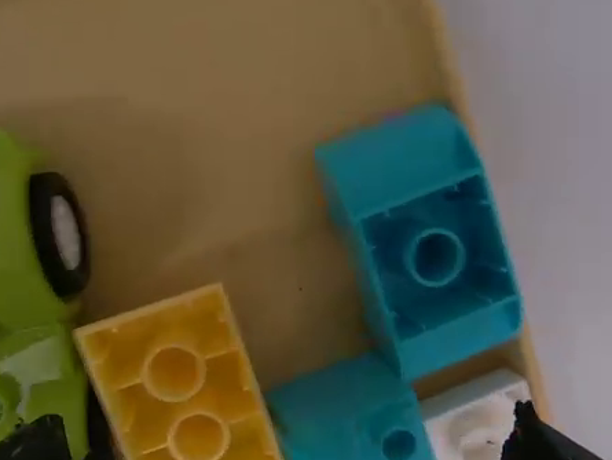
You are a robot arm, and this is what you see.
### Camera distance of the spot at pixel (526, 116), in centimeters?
14.6 cm.

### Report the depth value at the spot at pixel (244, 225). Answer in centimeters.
13.5 cm.

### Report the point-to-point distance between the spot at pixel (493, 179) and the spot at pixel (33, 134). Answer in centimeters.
11.7 cm.

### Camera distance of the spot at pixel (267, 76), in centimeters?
13.1 cm.

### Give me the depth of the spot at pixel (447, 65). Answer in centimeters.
13.6 cm.

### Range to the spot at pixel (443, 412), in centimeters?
13.8 cm.

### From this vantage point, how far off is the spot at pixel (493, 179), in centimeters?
14.7 cm.

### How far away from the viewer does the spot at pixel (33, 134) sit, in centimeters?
12.4 cm.

